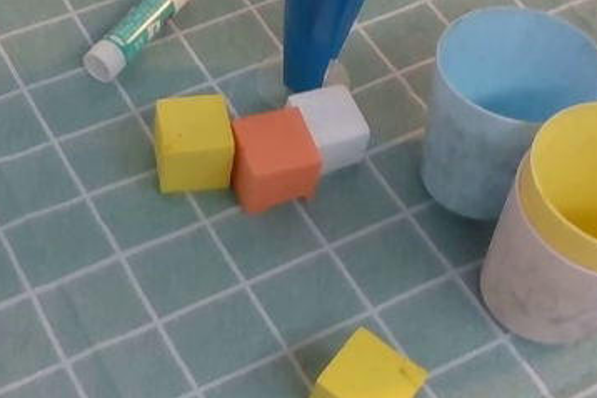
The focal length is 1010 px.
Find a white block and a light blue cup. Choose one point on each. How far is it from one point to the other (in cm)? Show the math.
White block: at (337, 124), depth: about 51.3 cm
Light blue cup: at (511, 65), depth: about 50.2 cm
Difference across the image: about 8.7 cm
Depth difference = 51.3 - 50.2 = 1.1 cm
Straight-line distance = sqrt(difference across the image^2 + depth difference^2) = sqrt(8.7^2 + 1.1^2) = 8.8 cm
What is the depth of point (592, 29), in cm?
60.0
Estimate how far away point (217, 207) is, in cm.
51.9
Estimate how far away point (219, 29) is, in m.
0.588
